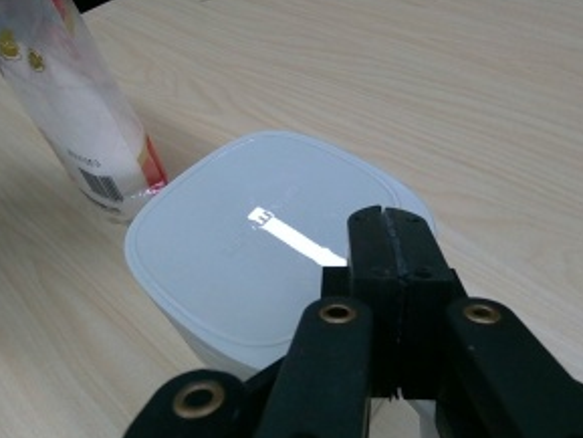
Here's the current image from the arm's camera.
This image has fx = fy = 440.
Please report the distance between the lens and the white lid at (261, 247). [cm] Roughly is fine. 11 centimeters
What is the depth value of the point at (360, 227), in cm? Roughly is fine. 10 centimeters
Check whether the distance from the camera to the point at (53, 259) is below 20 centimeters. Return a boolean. false
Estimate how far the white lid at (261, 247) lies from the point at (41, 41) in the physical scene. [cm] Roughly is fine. 17 centimeters
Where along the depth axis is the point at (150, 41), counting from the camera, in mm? 472 millimeters
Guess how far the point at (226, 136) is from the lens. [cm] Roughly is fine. 35 centimeters
